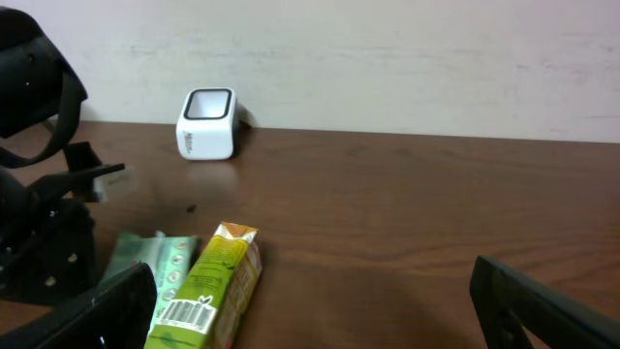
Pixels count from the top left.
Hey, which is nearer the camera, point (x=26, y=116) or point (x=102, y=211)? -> point (x=26, y=116)
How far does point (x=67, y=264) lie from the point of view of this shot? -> 23.0 centimetres
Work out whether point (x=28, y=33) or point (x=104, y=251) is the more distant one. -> point (x=104, y=251)
